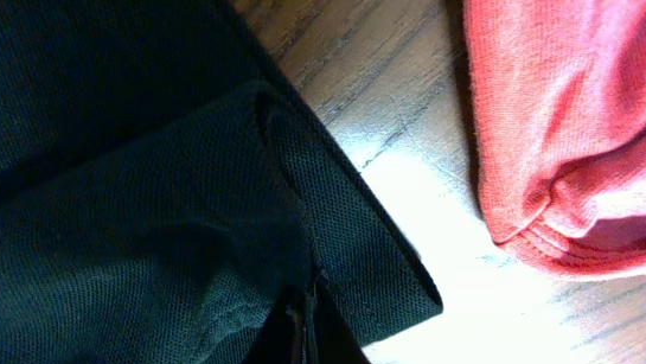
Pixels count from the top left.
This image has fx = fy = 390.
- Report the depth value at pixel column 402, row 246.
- 10.2 cm.
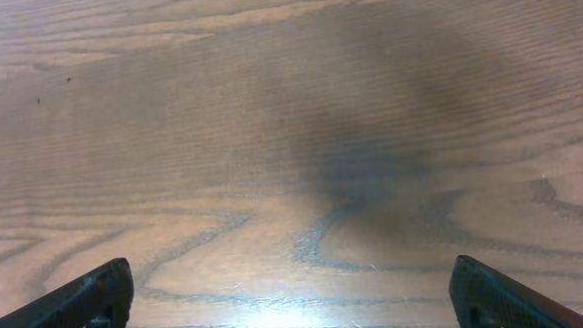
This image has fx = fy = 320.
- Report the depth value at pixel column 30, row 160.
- 31.1 cm.
